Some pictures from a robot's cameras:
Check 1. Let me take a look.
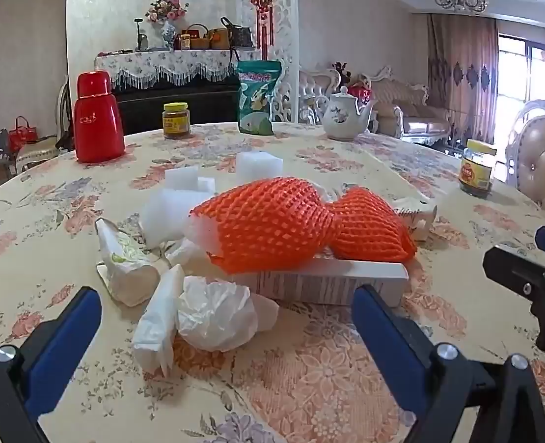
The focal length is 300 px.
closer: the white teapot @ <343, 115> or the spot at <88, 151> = The spot at <88, 151>
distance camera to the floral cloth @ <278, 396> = 187 mm
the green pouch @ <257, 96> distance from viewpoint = 892 mm
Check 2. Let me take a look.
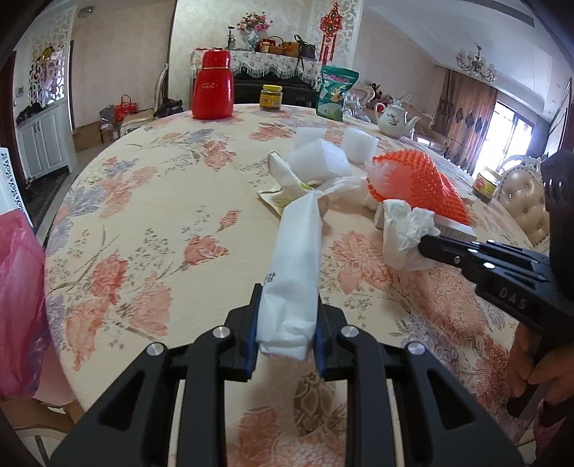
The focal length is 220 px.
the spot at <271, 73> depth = 2071 mm
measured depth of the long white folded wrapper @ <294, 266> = 105 mm
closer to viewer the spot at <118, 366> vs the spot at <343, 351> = The spot at <343, 351>
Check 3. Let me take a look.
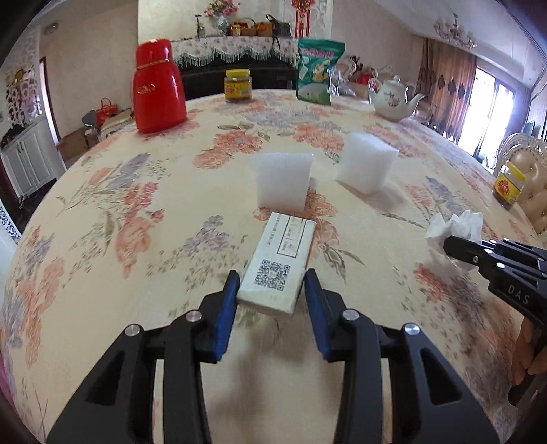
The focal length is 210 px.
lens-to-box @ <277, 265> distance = 118 mm
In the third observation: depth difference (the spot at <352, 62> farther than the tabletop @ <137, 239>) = 2333 mm
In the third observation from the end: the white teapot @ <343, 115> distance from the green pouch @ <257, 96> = 275 mm
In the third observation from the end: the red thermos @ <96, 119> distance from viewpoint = 622 mm
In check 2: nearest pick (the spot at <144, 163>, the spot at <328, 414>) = The spot at <328, 414>
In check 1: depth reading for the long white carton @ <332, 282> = 263 mm
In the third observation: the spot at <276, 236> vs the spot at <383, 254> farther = The spot at <383, 254>
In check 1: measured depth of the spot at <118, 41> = 2150 mm
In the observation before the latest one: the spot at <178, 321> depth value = 138 mm
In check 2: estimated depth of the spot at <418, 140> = 3344 mm
